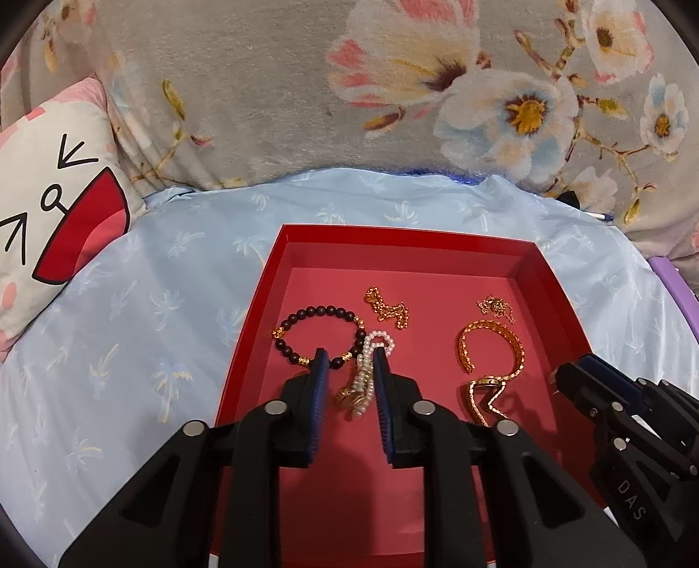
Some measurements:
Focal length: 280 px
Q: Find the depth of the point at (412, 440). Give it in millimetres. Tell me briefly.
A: In camera coordinates, the point at (412, 440) has a depth of 68 millimetres.
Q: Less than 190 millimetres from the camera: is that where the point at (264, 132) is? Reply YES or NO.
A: NO
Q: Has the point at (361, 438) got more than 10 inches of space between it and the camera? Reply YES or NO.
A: NO
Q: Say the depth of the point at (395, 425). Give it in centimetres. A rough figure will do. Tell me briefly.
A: From the lens, the point at (395, 425) is about 7 centimetres away.
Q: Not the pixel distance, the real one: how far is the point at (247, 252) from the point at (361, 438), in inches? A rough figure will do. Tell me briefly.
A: The point at (361, 438) lies at a distance from the point at (247, 252) of about 8 inches.
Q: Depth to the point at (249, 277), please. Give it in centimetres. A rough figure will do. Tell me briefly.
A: The point at (249, 277) has a depth from the camera of 25 centimetres.
